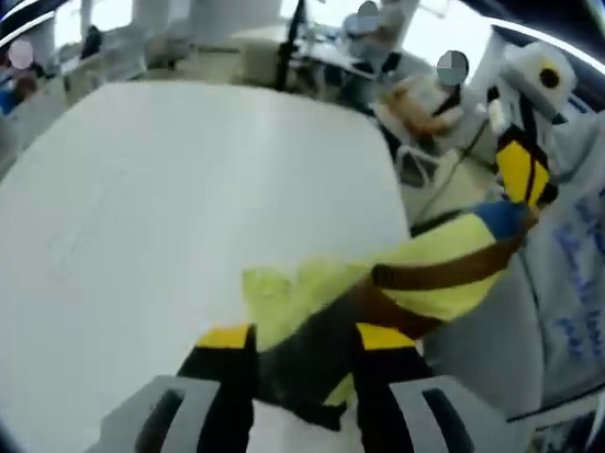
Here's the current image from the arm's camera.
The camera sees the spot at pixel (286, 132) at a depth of 0.53 m.
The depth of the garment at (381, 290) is 0.14 m.
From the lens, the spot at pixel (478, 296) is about 0.12 m away.
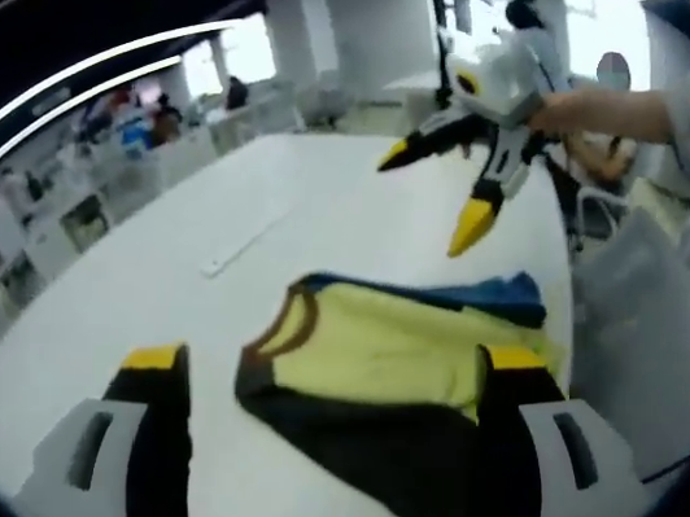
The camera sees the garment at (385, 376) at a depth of 0.28 m.
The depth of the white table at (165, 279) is 0.47 m.
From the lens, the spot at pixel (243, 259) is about 0.49 m away.
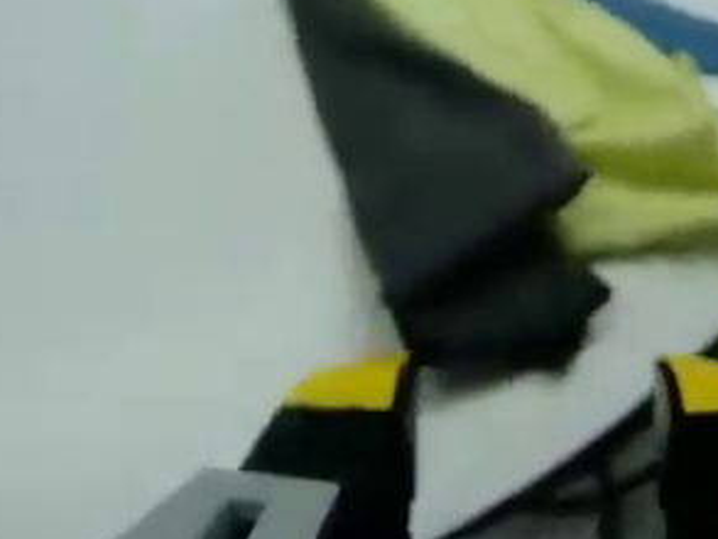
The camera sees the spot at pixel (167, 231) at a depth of 0.23 m.
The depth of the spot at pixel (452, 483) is 0.19 m.
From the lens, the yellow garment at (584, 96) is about 0.31 m away.
